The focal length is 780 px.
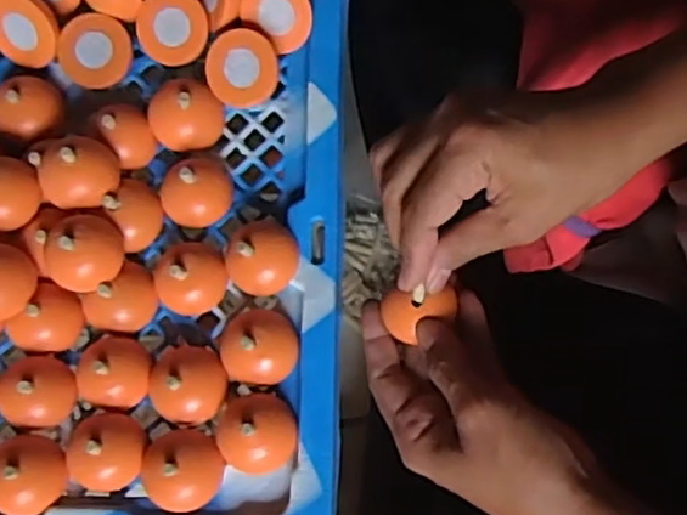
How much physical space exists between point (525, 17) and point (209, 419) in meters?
0.280

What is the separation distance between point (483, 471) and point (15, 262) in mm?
248

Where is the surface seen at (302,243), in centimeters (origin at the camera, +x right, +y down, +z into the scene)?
(-2.1, -0.7, 40.5)

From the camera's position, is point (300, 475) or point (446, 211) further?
point (300, 475)

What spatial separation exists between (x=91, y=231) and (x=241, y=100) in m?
0.104

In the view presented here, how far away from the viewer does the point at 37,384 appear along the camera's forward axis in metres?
0.392

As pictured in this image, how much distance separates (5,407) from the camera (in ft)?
1.287

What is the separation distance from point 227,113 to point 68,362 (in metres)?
0.157

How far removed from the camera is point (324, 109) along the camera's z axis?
16.64 inches

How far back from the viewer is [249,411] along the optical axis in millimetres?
375

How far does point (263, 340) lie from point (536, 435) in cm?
14.0

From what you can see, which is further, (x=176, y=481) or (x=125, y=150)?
(x=125, y=150)

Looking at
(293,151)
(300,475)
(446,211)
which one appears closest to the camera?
(446,211)

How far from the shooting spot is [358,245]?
22.46 inches

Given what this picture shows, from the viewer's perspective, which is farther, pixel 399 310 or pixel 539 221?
pixel 399 310

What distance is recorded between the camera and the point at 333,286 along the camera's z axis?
1.295 ft

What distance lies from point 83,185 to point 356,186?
202 millimetres

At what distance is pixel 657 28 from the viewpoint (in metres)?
0.415

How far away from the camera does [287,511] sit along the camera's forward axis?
0.367 m

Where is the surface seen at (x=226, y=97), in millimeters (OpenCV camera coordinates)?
(-61, -84, 428)

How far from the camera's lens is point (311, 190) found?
41.2 centimetres

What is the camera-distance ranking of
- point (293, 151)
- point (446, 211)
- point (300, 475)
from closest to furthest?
1. point (446, 211)
2. point (300, 475)
3. point (293, 151)

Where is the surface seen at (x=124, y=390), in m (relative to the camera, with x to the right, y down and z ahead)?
(-0.109, 0.067, 0.396)
